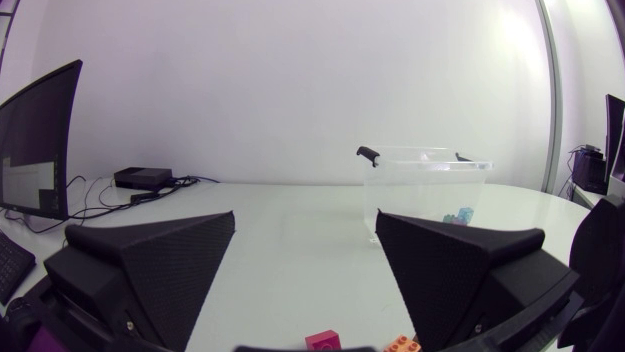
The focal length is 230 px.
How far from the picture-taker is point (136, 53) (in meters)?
0.634

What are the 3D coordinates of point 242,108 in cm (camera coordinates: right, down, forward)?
(-24.2, -23.2, 73.4)

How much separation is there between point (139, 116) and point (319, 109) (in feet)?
2.435

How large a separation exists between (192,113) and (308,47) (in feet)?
1.579

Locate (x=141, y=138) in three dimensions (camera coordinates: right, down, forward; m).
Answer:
(-0.714, -0.143, 0.743)

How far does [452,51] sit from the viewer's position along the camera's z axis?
679 mm

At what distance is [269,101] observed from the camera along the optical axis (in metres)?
0.731

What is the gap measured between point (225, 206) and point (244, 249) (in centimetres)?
22.4

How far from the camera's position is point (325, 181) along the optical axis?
2.683 ft

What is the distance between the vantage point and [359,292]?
307mm

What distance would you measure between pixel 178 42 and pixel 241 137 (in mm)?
466

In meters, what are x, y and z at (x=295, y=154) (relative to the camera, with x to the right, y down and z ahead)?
(-0.059, -0.075, 0.787)

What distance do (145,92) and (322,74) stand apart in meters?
0.713

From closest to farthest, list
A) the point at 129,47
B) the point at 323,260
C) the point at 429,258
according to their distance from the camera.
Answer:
the point at 429,258, the point at 323,260, the point at 129,47

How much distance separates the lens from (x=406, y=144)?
78.6 centimetres

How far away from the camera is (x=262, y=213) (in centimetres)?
57.1

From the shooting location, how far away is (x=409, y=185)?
1.269ft

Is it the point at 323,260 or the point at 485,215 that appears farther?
the point at 485,215

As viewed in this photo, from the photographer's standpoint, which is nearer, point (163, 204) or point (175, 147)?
point (163, 204)

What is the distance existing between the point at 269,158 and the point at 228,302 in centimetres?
57.2

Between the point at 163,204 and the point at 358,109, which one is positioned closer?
the point at 163,204

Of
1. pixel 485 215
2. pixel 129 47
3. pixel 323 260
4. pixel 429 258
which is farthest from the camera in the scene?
pixel 129 47

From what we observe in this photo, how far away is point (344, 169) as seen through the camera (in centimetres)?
80.6
